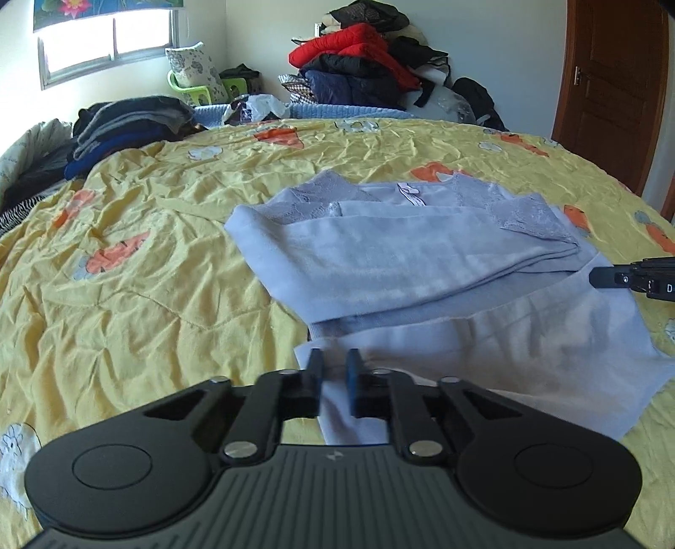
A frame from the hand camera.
**At which pixel can you see the yellow bedspread, and how far away, in centimetres?**
<147, 275>, 23.5 cm

**distance from camera to the spot at <472, 417>? Answer in centimetres. Use a full sentence.**
Looking through the camera, the spot at <472, 417> is about 6.7 cm away.

**Please tell me the depth of the spot at <533, 200> as seen from the camera. Answer in centimetres. Use a full sentence.**
The scene depth at the spot at <533, 200> is 29.6 cm.

**distance camera the cushion
Answer in centimetres. Use a full sentence.**
The distance from the camera to the cushion is 158.2 cm.

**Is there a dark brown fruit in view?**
Nope.

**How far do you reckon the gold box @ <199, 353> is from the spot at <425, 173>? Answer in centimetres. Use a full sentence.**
This photo doesn't show any gold box.

